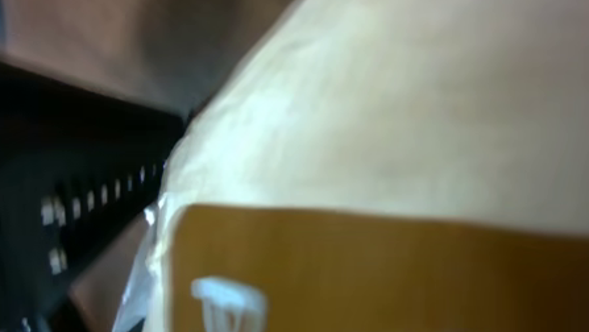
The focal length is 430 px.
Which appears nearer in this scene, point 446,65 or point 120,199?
point 446,65

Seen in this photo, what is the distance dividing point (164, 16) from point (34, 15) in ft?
0.653

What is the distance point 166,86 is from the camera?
0.604 ft

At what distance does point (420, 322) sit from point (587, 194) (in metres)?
0.035

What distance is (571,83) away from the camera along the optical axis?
0.229 feet

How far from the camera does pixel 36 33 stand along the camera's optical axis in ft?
1.043

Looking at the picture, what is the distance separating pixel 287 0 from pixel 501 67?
6.6cm

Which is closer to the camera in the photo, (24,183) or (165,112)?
(24,183)

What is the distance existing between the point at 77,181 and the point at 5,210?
2.1 cm

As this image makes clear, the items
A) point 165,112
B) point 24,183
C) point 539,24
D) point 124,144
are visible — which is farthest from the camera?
point 165,112

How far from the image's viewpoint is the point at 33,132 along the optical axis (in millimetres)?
112

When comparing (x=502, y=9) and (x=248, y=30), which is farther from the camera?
(x=248, y=30)

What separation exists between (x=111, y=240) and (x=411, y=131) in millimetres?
106

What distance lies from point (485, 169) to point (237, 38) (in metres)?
0.092

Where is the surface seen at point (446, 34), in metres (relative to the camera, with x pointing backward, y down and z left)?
(-0.083, -0.025, -0.029)

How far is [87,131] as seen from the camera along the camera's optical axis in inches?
4.90

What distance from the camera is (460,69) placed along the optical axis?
0.082 m

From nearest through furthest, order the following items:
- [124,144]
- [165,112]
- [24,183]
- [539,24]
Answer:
[539,24], [24,183], [124,144], [165,112]

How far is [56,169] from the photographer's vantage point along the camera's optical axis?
115 mm

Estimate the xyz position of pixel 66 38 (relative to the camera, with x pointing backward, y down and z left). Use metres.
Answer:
(-0.270, -0.080, 0.144)

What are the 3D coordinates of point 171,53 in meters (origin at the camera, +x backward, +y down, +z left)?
(-0.175, -0.046, 0.050)

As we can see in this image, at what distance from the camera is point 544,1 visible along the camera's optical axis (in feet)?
0.231

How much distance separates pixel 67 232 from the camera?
125 mm
